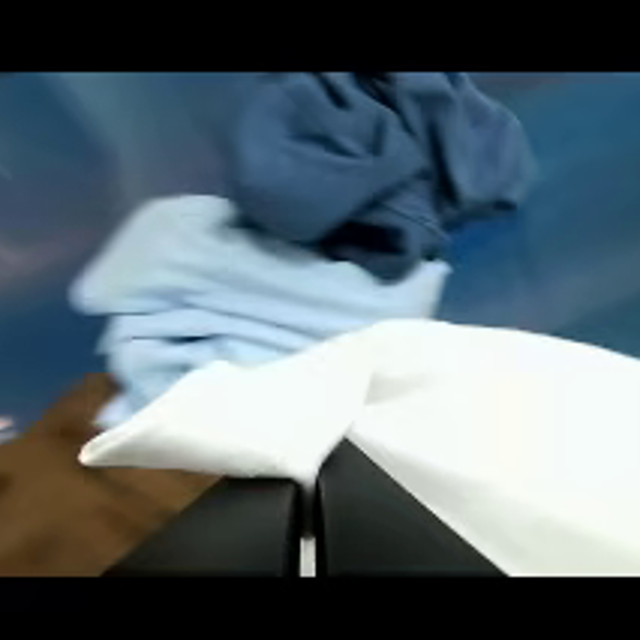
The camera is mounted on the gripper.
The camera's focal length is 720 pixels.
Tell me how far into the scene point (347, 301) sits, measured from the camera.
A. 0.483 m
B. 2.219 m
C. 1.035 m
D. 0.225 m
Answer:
A.
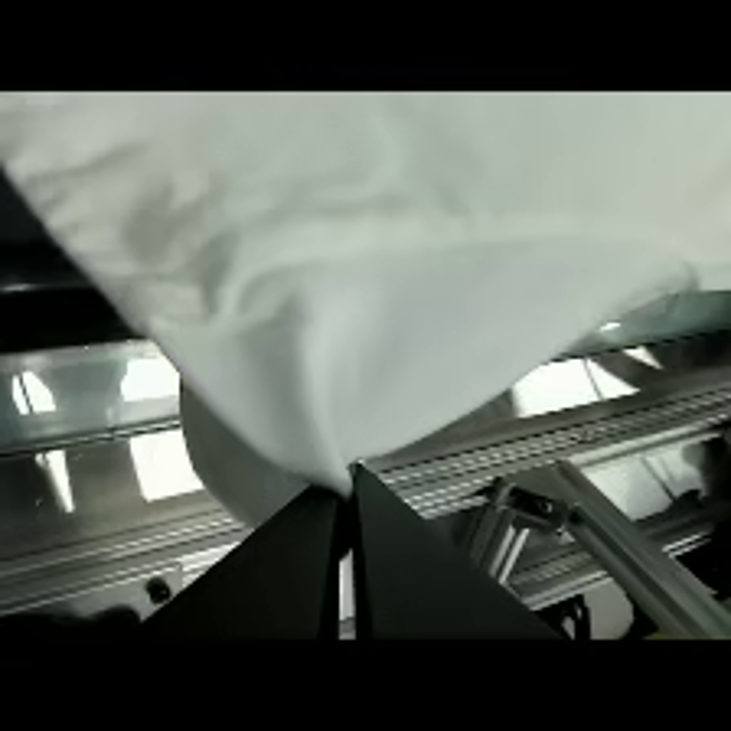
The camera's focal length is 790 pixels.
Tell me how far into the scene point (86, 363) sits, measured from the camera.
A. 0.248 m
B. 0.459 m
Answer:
A.
